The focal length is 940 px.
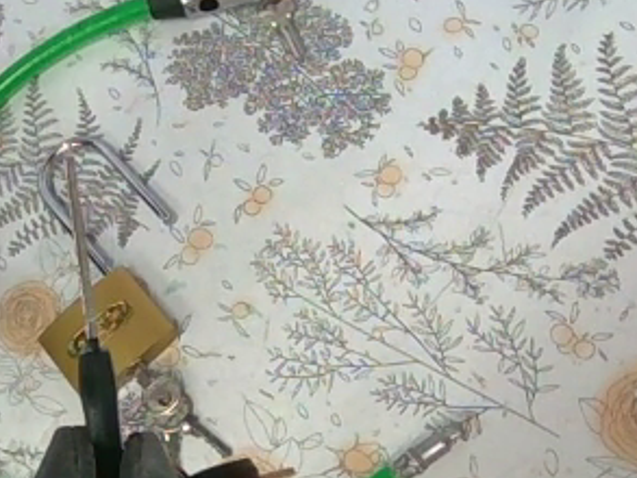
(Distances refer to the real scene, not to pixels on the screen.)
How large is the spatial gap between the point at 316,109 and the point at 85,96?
0.126 meters

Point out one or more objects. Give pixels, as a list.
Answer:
- thin dark key blade (105,413)
- brass padlock (111,324)

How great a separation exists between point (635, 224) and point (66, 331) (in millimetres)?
258

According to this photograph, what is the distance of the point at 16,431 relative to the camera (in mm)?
449

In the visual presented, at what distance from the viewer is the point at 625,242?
43.4 cm

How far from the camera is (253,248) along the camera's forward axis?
46.0cm

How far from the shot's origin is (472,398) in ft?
1.381

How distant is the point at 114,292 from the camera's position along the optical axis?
449 mm

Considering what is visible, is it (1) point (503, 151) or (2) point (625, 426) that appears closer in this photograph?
(2) point (625, 426)

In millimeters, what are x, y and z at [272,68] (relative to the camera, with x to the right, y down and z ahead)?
(-26, -85, 491)

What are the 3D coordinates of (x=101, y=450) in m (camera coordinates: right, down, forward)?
(-0.030, 0.030, 0.127)

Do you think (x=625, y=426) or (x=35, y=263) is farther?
(x=35, y=263)

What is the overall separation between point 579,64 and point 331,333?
16.4 cm

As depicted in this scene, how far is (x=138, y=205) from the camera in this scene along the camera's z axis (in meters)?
0.478

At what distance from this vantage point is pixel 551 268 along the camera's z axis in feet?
1.428

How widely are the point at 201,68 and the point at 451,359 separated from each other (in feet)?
0.648

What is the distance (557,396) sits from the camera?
41.7cm
